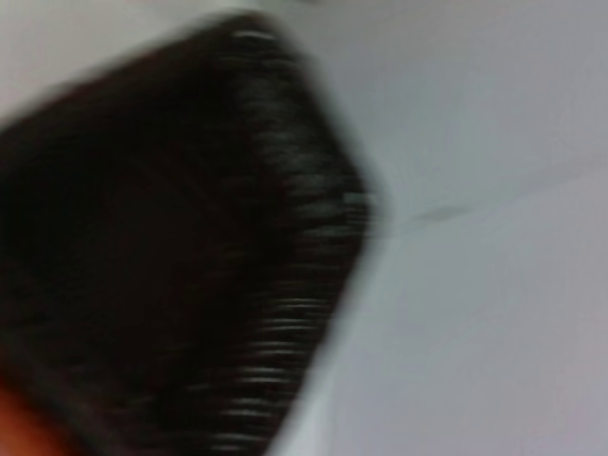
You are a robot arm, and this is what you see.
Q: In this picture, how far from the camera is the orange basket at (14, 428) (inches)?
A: 12.4 in
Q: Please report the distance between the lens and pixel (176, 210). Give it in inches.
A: 18.7 in
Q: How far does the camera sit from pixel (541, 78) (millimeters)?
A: 723 mm
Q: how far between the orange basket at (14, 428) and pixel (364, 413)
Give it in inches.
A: 19.0 in
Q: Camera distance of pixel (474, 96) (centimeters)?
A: 77.0 cm
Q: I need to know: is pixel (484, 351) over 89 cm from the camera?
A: No
